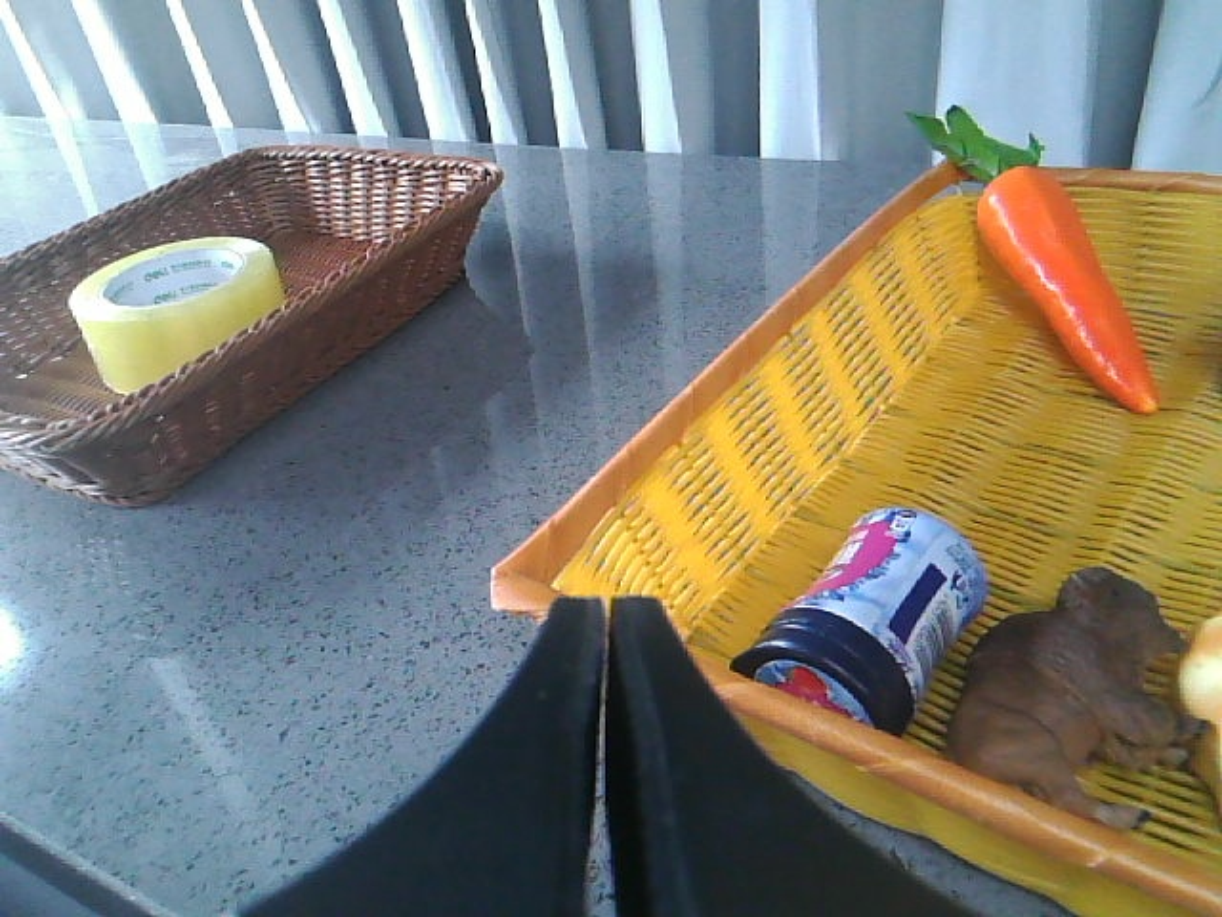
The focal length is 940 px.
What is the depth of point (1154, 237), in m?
0.474
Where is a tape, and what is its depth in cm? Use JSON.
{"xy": [174, 310], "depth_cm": 51.4}
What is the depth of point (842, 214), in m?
0.662
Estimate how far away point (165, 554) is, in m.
0.435
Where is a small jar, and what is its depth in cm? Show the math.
Position in the image: (869, 614)
Edges: (817, 581), (941, 659)
Size in the image = √((941 - 817)² + (659 - 581)²) = 146 px
True size ≈ 4.2 cm
Distance from the camera = focal length · true size / size in the image = 940 · 4.2 / 146 = 27.0 cm
